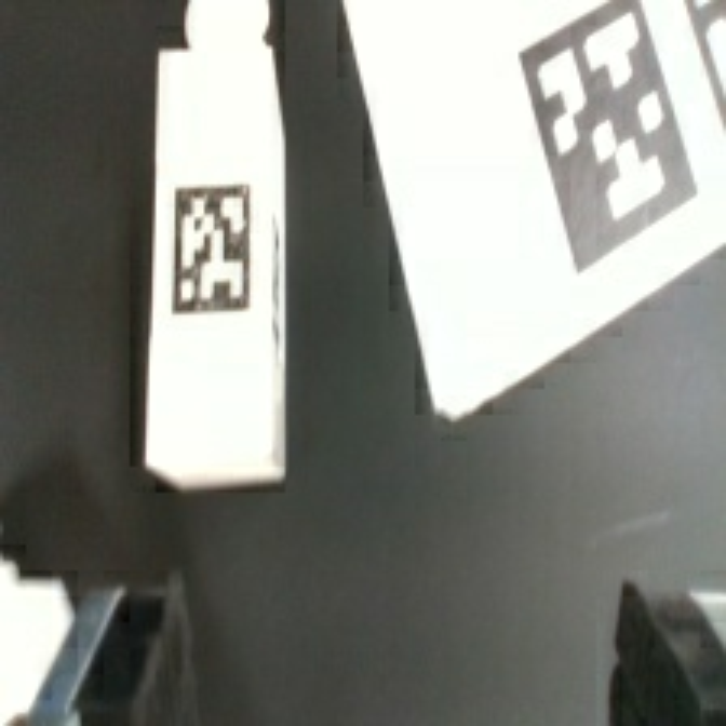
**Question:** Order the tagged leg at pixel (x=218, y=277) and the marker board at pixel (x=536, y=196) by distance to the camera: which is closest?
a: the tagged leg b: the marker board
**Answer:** a

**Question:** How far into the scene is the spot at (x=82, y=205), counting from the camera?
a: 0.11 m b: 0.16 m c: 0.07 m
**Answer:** b

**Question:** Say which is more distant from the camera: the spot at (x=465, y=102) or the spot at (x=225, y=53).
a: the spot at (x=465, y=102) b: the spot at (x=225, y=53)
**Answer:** a

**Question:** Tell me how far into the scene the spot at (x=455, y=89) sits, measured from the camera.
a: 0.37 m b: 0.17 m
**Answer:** b

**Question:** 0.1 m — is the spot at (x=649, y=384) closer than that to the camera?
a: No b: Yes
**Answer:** a

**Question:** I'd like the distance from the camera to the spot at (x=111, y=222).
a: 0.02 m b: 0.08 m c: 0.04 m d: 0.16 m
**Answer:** d

